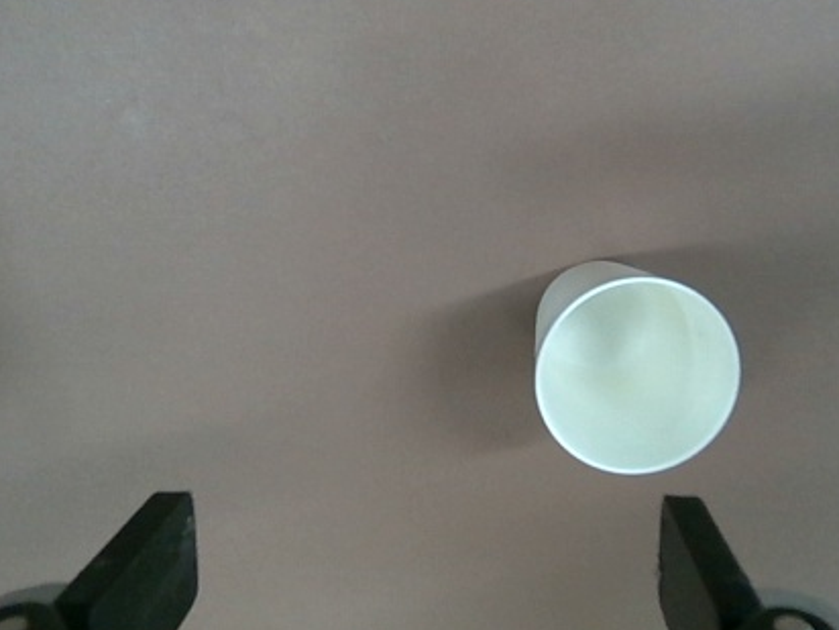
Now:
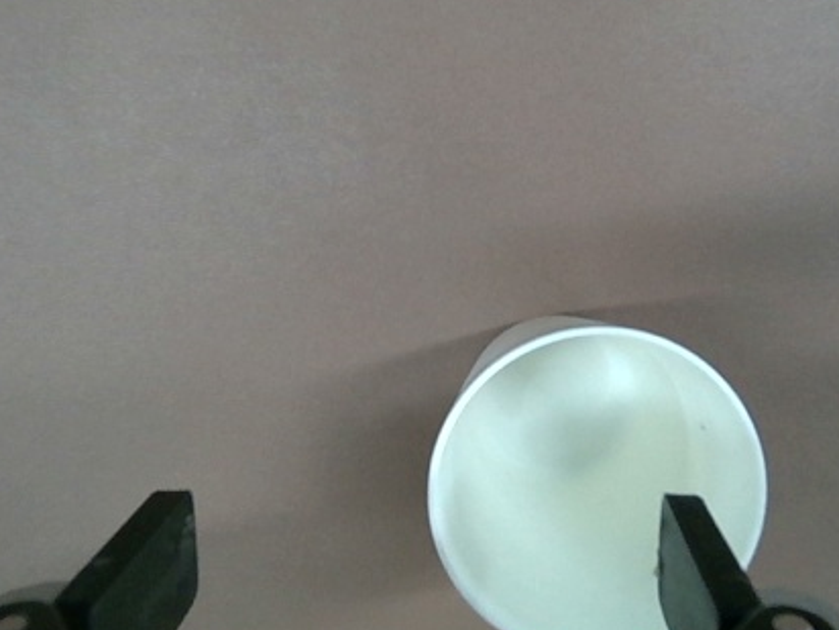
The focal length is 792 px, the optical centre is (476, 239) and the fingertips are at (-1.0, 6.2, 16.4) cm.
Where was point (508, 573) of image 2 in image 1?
[577, 429]
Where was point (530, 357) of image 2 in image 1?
[583, 304]
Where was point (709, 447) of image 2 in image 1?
[707, 348]
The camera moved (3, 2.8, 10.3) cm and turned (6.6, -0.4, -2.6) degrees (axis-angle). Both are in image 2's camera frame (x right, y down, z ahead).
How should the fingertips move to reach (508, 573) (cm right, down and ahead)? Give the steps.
Match in image 1: (577, 429)
Lens distortion: small
Corrected for the turn = (577, 429) rotated by (-6.6, 0.4, 2.6) degrees = (575, 534)
Shift in x = 575 - 508 = 67 px
Pixels from centre = 575 - 476 = 99 px
Depth = (focal length × move right - pixels from centre × move ahead) / shift = (792 × 3 - 99 × 10.3) / 67 = (2376 - 1019.7) / 67 = 1356.3 / 67 = 20.2 cm
Right of the camera = (x - centre x) × depth / focal length = (508 - 476) × 20.2 / 792 = 0.8 cm
Down from the camera = (y - centre y) × depth / focal length = (573 - 239) × 20.2 / 792 = 8.5 cm
From the fingertips = (right, down, depth) - fingertips = (0.8, 8.5, 20.2) - (-1.0, 6.2, 16.4) = (1.8, 2.3, 3.8) cm
Would closing now pinch that exact spot? no
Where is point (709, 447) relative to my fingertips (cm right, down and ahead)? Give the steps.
Match in image 1: (707, 348)
Lens distortion: small
Corrected for the turn = (707, 348) rotated by (-6.6, 0.4, 2.6) degrees = (711, 454)
Shift in y = 454 - 447 = 7 px, too small to triangulate
Depth by eye ≈ 21.0 cm
Right of the camera = (x - centre x) × depth / focal length = (709 - 476) × 21.0 / 792 = 6.2 cm
Down from the camera = (y - centre y) × depth / focal length = (447 - 239) × 21.0 / 792 = 5.5 cm
From the fingertips = (right, down, depth) - fingertips = (6.2, 5.5, 21.0) - (-1.0, 6.2, 16.4) = (7.2, -0.7, 4.6) cm
Would closing now pinch that exact spot? no
